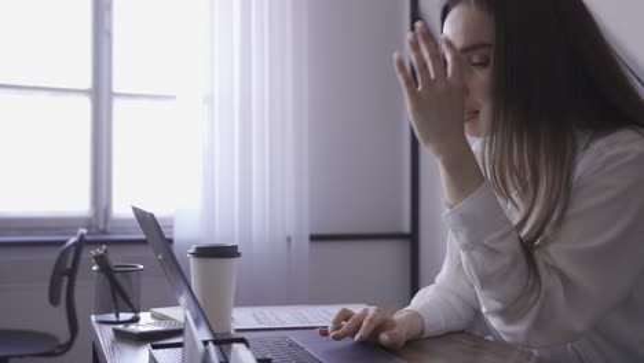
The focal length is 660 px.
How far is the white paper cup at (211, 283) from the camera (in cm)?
115.5
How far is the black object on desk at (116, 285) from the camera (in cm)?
131.4
